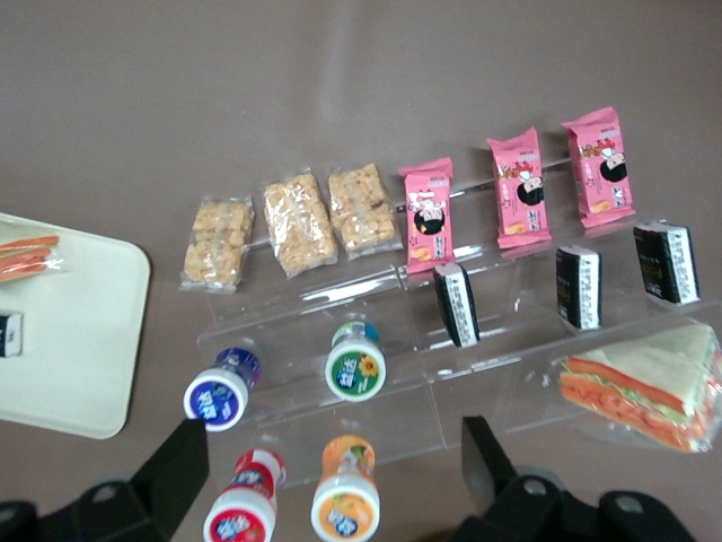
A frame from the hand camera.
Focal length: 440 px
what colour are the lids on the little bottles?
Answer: white, with coloured labels on top
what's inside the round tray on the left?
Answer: the tray is actually rectangular with rounded corners; it holds a wrapped sandwich and a small black and white item
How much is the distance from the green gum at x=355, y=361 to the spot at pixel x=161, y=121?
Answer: 375 mm.
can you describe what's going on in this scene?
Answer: a clear stepped rack on a grey-brown surface holds various packaged snacks, small bottles and a wrapped sandwich. off to the left there's a tray with a couple of items on it, partly out of view. two black gripper fingers reach in from the bottom of the photo.
